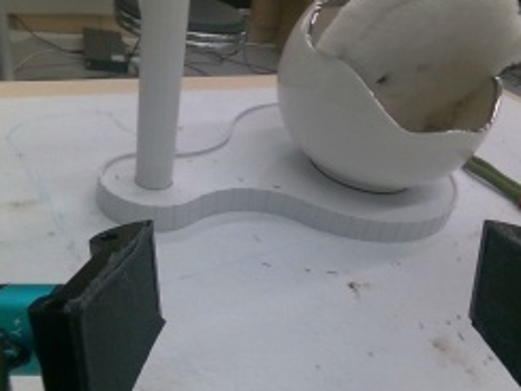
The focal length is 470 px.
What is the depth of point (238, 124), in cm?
34.5
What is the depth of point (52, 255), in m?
0.216
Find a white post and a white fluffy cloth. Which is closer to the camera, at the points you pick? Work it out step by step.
White post: at (154, 105), depth ≈ 22.8 cm
White fluffy cloth: at (423, 41), depth ≈ 25.2 cm
Depths: 22.8 < 25.2
Answer: white post
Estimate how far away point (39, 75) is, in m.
1.908
